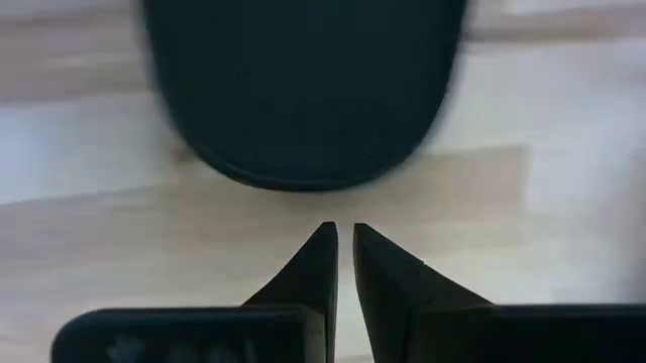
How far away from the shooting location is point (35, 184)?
4.51 inches

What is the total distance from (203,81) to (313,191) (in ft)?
0.175

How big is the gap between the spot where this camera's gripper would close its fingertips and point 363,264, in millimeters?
16

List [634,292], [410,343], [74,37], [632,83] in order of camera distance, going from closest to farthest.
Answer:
[410,343] → [74,37] → [632,83] → [634,292]

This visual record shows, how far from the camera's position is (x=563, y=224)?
0.141 metres

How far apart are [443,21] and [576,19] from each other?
4.8 centimetres

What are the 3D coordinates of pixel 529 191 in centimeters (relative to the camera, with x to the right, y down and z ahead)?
(8.5, 0.4, 13.4)

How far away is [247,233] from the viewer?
0.422 ft

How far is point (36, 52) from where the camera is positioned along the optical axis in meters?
0.101

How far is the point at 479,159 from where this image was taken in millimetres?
127

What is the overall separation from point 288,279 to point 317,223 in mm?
63

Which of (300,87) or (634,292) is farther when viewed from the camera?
(634,292)

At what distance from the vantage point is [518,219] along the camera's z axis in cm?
13.8

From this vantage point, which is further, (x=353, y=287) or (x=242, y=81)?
(x=353, y=287)

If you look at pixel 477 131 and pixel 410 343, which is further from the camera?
pixel 477 131

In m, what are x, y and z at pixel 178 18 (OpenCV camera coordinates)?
(-0.044, -0.051, 0.101)

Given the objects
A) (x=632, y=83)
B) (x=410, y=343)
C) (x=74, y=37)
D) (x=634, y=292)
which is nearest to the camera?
(x=410, y=343)

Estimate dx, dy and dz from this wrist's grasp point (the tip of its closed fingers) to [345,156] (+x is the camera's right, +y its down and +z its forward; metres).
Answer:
(-0.002, -0.027, 0.009)

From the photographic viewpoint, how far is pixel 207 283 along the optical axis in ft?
0.442

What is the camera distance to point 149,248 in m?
0.127

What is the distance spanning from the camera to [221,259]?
13.1 centimetres

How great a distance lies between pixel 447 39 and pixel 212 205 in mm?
102

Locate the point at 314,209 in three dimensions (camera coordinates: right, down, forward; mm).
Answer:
(-3, 11, 128)

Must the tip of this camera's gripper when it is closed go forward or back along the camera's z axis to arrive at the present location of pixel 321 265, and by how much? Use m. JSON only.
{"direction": "back", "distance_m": 0.035}

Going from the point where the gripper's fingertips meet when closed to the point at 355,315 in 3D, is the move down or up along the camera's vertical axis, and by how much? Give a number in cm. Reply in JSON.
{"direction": "down", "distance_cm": 4.2}

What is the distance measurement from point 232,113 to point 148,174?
38mm

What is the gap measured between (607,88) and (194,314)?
0.156 meters
